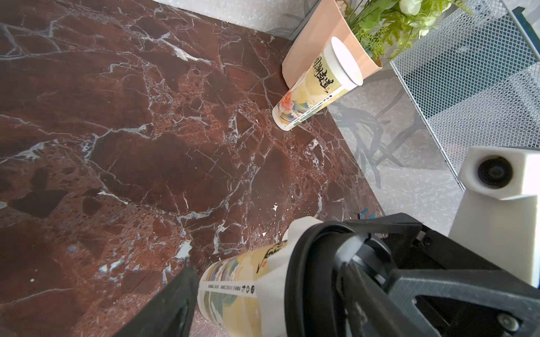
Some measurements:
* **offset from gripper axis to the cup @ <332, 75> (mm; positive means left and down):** -106, -75
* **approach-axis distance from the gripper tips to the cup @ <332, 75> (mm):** 281
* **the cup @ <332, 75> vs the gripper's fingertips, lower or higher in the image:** higher
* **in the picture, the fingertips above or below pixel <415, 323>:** above
